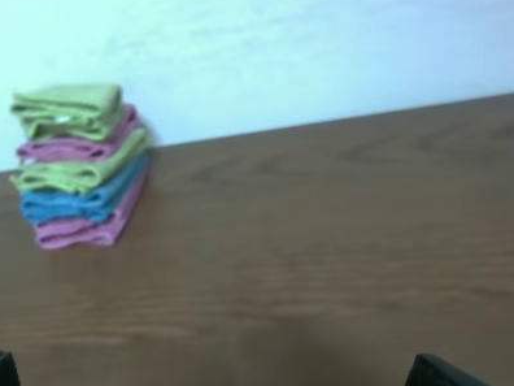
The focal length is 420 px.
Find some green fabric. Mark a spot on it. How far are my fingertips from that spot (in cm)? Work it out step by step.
Where the fingertips would meet: at (204, 374), depth ≈ 9.5 cm
Green fabric: at (65, 109), depth ≈ 45.1 cm
Forward = object depth − fingertip depth = 45.1 − 9.5 = 35.6 cm
Right of the fingertips ≈ -15.2 cm
Down from the fingertips ≈ -15.8 cm
Total distance = √(forward² + right² + down²) = √(35.6² + (-15.2)² + (-15.8)²) = 41.8 cm
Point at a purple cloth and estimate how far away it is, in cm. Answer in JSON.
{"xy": [65, 231], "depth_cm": 48.8}
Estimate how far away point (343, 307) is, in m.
0.372
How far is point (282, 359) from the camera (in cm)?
34.4
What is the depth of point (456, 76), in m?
0.613
